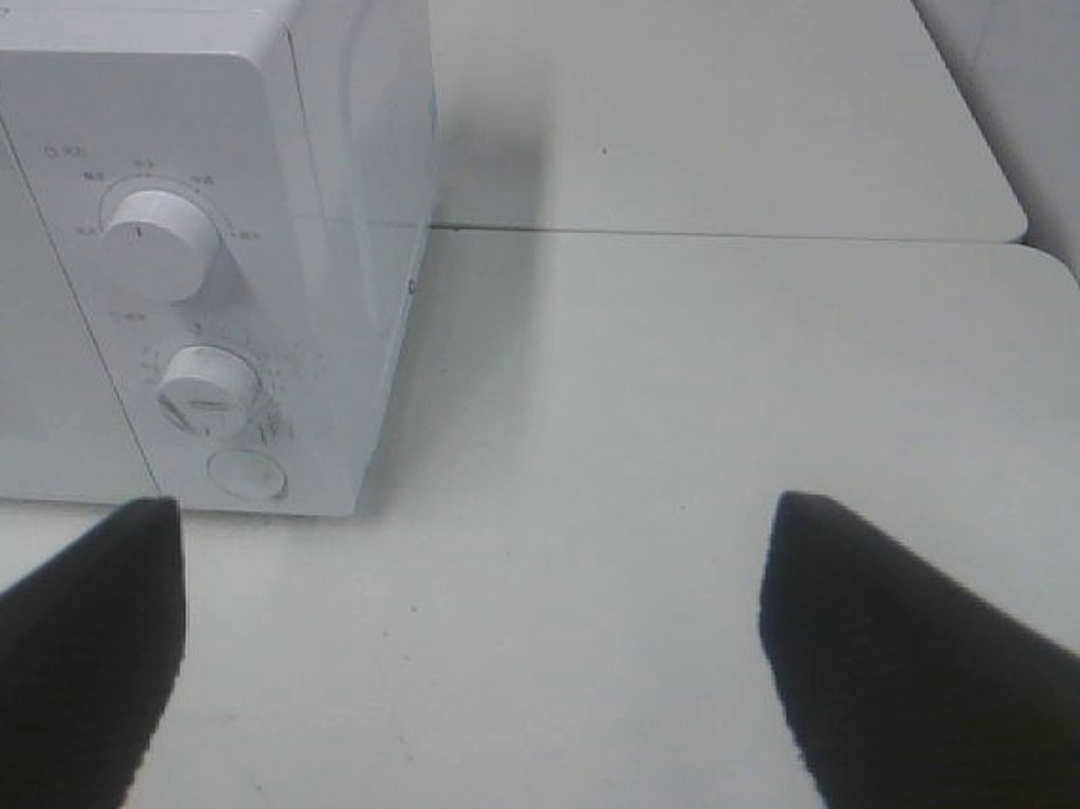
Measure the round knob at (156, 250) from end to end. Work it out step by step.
Physical size ~ 3.9 cm
Opposite edges: (135, 292), (183, 198)
Apparent size = sqrt((183 - 135)**2 + (292 - 198)**2) = 106 px
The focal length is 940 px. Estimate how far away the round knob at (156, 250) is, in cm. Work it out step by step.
Distance from the camera = focal length * physical size / apparent size = 940 * 3.9 / 106 = 34.6 cm
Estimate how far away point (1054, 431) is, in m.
0.498
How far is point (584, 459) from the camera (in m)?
0.492
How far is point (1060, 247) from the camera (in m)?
0.601
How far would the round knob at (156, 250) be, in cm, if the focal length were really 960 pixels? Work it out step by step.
Distance from the camera = focal length * physical size / apparent size = 960 * 3.9 / 106 = 35.3 cm
